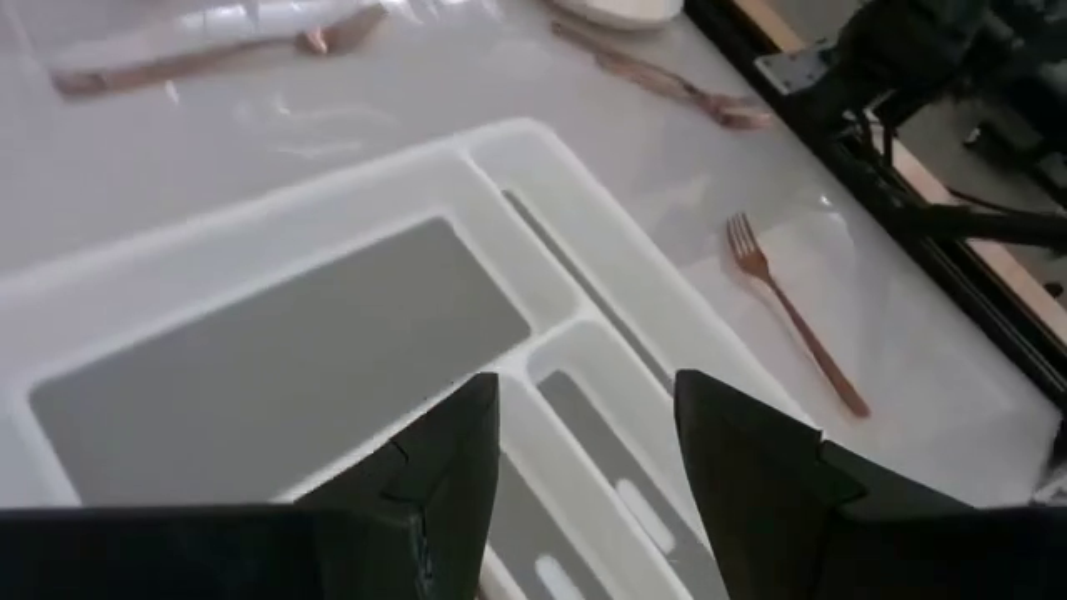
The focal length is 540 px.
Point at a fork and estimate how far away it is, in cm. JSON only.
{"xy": [751, 257], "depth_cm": 43.3}
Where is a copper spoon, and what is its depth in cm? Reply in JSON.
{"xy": [335, 39], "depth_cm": 38.3}
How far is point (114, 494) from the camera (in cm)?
21.1
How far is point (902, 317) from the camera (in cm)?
47.1
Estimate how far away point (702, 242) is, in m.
0.423
